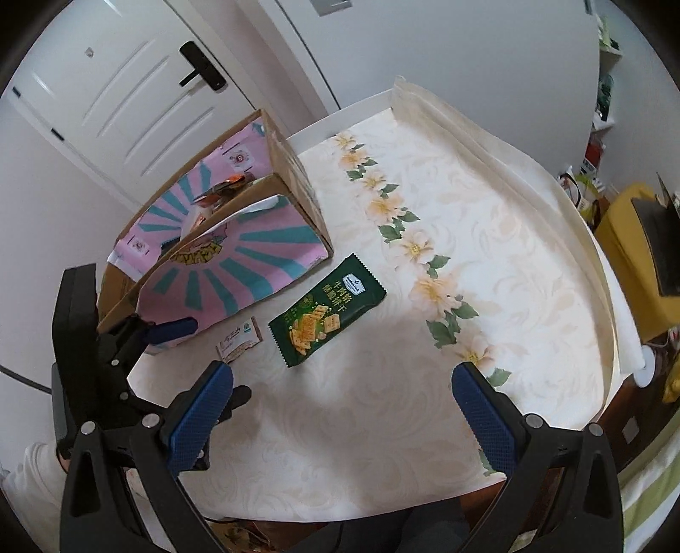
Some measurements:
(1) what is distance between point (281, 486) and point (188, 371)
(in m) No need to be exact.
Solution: 0.17 m.
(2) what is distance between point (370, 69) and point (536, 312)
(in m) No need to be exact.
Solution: 0.36 m.
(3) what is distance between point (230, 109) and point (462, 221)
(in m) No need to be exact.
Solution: 1.08 m.
